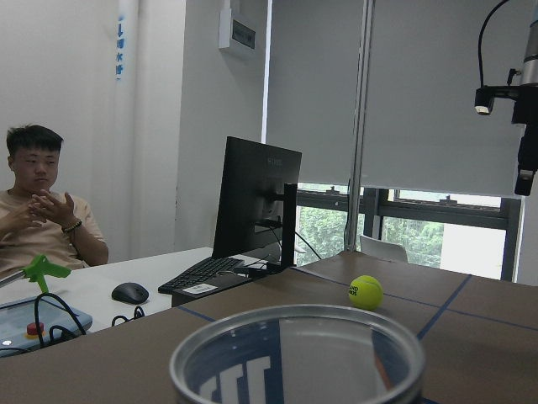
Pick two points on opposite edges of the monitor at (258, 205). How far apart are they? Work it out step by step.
Physical size ≈ 31.4 cm
Opposite edges: (253, 249), (266, 145)
Apparent size = √((266 − 253)² + (249 − 145)²) = 105 px
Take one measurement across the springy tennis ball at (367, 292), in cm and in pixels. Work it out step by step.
Physical size ≈ 6.6 cm
Opposite edges: (349, 292), (382, 292)
Apparent size = 382 − 349 = 33 px
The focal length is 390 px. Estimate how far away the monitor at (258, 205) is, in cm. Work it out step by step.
Distance = focal length × physical size ÷ apparent size = 390 × 31.4 ÷ 105 = 116.6 cm
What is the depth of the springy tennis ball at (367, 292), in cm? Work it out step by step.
Distance = focal length × physical size ÷ apparent size = 390 × 6.6 ÷ 33 = 78.0 cm
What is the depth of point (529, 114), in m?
0.588
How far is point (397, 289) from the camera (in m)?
0.942
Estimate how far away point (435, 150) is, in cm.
238.5
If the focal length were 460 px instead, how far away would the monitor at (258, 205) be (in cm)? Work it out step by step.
Distance = focal length × physical size ÷ apparent size = 460 × 31.4 ÷ 105 = 137.6 cm
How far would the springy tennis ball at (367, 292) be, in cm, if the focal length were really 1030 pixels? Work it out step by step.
Distance = focal length × physical size ÷ apparent size = 1030 × 6.6 ÷ 33 = 206.0 cm
